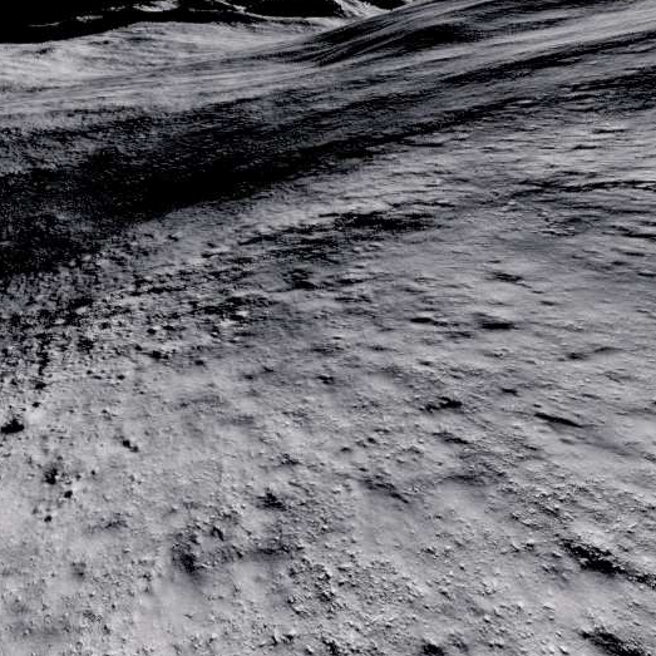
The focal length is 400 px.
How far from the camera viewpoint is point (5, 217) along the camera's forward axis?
154 ft

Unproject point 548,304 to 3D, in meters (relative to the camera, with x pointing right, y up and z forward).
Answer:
(6.67, 0.71, 12.43)

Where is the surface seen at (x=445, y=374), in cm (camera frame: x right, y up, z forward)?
(312, -124, 1081)

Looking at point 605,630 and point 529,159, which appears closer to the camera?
point 605,630

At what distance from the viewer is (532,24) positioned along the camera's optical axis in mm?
78355

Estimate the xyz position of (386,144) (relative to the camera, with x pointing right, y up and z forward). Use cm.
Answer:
(505, 1586, 3521)

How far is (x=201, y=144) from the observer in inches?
2074

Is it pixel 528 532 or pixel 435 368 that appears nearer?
pixel 528 532

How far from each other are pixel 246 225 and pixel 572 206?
20.4 m

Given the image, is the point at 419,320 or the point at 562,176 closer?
the point at 419,320

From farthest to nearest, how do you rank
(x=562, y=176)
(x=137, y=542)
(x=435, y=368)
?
(x=562, y=176), (x=435, y=368), (x=137, y=542)

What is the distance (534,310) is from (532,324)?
77 centimetres

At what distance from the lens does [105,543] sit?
854cm

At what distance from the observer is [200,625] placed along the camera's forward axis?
21.8 ft

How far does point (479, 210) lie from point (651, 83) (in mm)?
22587

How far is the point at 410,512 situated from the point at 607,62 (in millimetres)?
46790

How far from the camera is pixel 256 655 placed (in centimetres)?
608

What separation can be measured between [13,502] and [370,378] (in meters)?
10.3

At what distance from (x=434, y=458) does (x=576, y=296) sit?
7.48 metres

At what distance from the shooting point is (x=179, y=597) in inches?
280

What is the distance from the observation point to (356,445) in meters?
9.37

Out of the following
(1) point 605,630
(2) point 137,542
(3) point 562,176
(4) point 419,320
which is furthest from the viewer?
(3) point 562,176

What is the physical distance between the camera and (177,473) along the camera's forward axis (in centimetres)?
995
